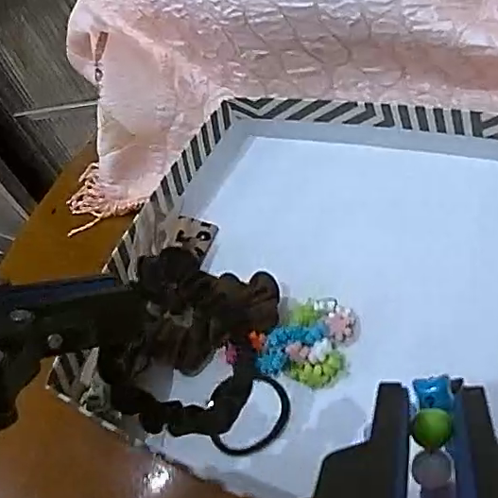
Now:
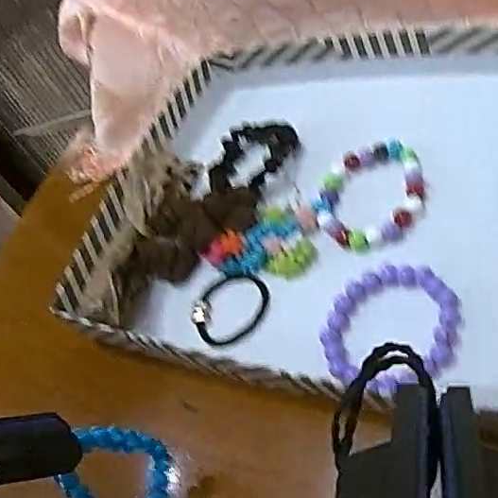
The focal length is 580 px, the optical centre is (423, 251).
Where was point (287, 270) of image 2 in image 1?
[312, 381]
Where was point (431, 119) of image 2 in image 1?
[479, 213]
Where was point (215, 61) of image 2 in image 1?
[237, 105]
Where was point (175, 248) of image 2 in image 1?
[185, 330]
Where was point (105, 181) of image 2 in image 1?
[108, 220]
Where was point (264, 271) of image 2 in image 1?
[285, 376]
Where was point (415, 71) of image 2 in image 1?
[463, 151]
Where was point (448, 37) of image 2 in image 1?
out of view
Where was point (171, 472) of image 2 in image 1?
out of view
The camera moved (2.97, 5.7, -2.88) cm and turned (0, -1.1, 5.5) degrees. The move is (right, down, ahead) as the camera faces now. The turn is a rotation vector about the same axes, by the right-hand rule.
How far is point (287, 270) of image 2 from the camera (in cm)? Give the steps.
Match in image 1: (312, 381)
Lens distortion: small
With the camera's turn undone = (312, 381) rotated by (0, 1.1, -5.5) degrees = (336, 390)
Disparity in y = 390 - 270 = 120 px
Pixels from centre = 390 - 251 = 139 px
Depth = (focal length × move down - pixels from centre × move ahead) / disparity = (580 × 5.7 - 139 × (-2.88)) / 120 = (3306 - (-400.32)) / 120 = 3706.32 / 120 = 30.9 cm
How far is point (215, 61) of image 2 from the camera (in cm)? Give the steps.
Match in image 1: (237, 105)
Lens distortion: too large to triangulate
Depth by eye ≈ 40.7 cm
